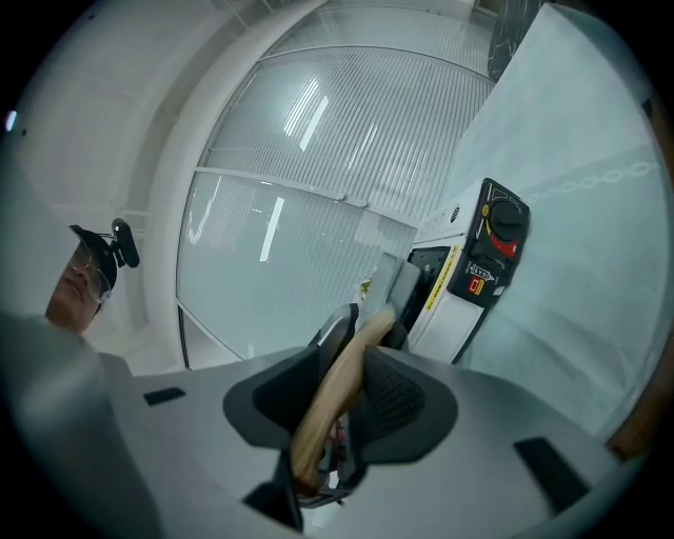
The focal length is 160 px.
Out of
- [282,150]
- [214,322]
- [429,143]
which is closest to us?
[429,143]

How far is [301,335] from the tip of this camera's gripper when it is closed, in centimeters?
72.7

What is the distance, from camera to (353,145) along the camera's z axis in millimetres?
596

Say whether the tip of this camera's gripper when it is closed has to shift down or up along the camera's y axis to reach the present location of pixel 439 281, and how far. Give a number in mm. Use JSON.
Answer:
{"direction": "up", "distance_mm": 38}

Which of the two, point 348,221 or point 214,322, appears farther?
point 214,322

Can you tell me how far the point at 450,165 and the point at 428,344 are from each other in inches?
28.24

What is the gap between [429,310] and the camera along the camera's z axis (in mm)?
163

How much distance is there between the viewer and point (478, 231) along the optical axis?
0.417 feet

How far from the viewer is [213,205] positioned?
0.82m

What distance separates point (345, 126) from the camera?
591 millimetres

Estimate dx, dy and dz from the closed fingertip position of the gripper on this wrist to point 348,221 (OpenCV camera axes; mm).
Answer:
(41, -245, 526)

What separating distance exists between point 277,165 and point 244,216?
316 mm

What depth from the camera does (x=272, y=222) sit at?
2.362ft

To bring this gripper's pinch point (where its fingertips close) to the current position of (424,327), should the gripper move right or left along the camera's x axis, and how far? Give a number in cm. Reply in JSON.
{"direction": "right", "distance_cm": 10.2}

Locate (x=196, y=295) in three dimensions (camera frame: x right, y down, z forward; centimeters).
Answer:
(-109.2, 20.4, 96.2)

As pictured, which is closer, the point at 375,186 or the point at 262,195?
the point at 375,186

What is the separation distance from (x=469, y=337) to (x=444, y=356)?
0.129 feet

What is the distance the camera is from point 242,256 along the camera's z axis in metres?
0.79

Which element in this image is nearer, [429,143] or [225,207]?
[429,143]

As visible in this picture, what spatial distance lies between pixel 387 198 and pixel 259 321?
2.915 feet

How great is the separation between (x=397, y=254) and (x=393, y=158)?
404mm

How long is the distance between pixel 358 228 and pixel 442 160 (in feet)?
1.54

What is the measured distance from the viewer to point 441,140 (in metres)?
0.50

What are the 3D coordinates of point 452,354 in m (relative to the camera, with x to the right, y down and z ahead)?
(0.135, 0.103, 0.153)

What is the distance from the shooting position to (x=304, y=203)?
0.67 meters

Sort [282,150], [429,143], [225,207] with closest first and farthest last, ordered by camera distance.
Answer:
[429,143] < [282,150] < [225,207]

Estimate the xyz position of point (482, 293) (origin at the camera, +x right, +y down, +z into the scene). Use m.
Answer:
(0.149, 0.026, 0.131)
